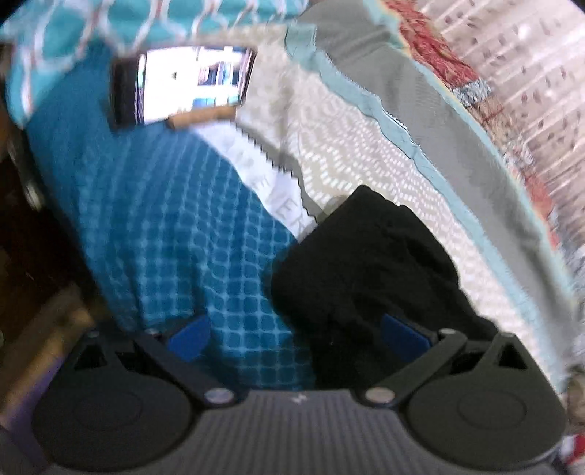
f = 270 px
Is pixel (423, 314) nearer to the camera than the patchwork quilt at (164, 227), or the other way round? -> The patchwork quilt at (164, 227).
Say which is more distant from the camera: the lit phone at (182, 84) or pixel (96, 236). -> The lit phone at (182, 84).
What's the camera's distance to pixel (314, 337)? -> About 0.165 meters.
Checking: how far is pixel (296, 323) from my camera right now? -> About 0.170 meters.
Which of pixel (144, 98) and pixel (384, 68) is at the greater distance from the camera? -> Pixel (384, 68).
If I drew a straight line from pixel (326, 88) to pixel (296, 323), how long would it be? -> About 0.421 meters.
